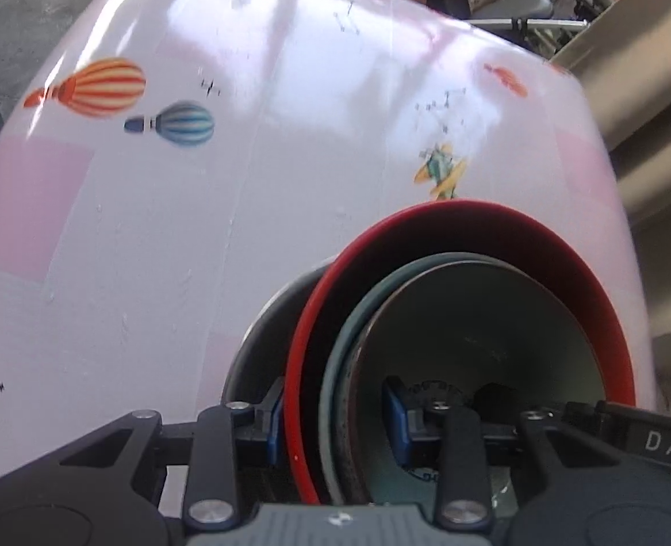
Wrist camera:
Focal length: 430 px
How far is pixel <145, 192> from me, looking through this camera?
=> Depth: 0.243 meters.
Between pixel <667, 372> and the glossy pink tablecloth located at <278, 67>, what's the distance?
=> About 1.248 meters, straight-line.
Which would the camera see as farther away: the glossy pink tablecloth located at <278, 67> or pixel <71, 455>?
=> Looks like the glossy pink tablecloth located at <278, 67>.
